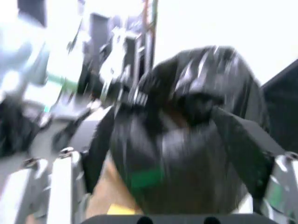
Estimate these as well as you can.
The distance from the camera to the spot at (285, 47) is 40.2 cm.
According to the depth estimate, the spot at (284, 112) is 37.4 cm from the camera.
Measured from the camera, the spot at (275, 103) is 38.9 cm away.
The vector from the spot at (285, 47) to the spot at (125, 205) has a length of 70.7 cm.
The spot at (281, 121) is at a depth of 37.7 cm.
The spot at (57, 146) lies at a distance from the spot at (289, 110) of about 118.6 cm.
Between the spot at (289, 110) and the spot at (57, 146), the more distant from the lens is the spot at (57, 146).
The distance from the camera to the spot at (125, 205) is 68.6 cm.
